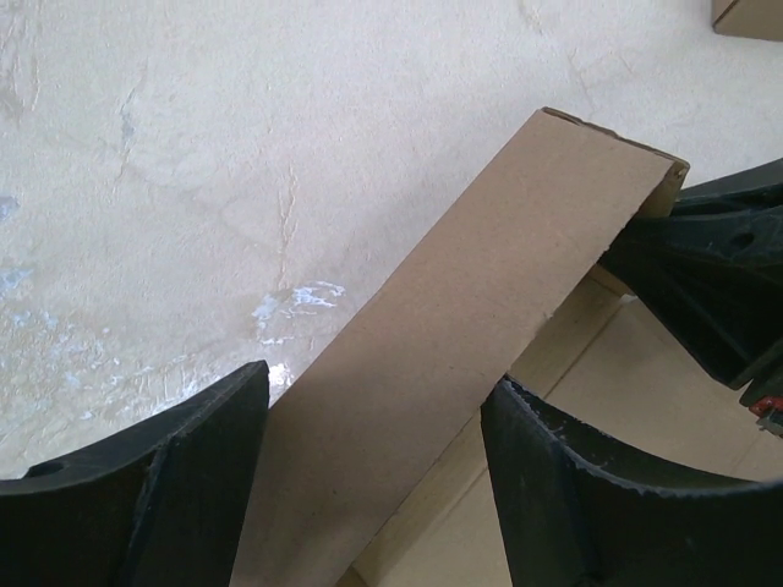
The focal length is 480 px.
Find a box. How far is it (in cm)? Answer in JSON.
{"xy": [362, 424], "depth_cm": 13.4}
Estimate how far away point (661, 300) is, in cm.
18.0
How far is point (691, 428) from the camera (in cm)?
22.7
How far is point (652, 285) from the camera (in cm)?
18.1
